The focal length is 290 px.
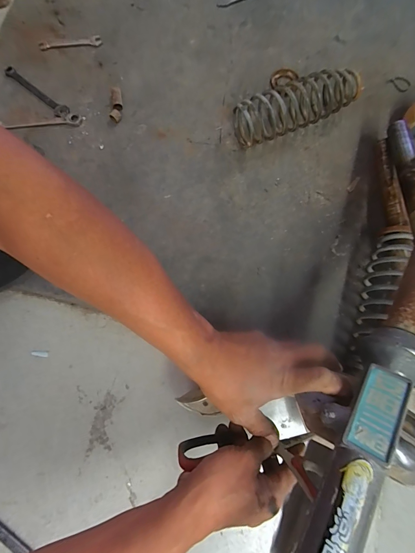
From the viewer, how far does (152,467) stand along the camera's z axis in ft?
1.407

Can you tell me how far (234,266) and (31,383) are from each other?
1.213ft

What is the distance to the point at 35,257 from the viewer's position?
0.212 meters

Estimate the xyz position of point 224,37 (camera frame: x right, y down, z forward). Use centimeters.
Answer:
(3.5, -49.4, 60.5)

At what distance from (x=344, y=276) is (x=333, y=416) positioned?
28.3 centimetres

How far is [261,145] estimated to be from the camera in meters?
0.533

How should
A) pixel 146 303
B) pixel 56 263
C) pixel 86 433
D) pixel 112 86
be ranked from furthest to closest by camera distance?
pixel 112 86, pixel 86 433, pixel 146 303, pixel 56 263

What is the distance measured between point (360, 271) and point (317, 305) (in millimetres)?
97

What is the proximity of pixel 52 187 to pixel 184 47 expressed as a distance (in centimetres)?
56.3

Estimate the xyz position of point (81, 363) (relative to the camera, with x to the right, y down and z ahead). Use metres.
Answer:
(-0.199, 0.137, 0.462)

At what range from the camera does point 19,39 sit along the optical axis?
0.578 metres

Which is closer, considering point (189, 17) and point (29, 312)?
point (29, 312)

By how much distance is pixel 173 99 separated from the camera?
55.8 cm

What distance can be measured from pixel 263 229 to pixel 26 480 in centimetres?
52.9

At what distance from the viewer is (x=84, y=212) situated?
0.214m

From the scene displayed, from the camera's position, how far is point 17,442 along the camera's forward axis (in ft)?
1.436

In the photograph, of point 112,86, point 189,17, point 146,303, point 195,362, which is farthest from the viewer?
point 189,17

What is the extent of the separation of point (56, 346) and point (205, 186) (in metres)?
0.363

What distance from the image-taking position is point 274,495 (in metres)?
0.295

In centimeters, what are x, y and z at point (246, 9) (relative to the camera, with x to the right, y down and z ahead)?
(8.3, -56.6, 62.0)

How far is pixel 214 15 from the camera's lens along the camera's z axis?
61.7cm

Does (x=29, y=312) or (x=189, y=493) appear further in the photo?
(x=29, y=312)

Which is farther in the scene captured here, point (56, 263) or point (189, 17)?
point (189, 17)
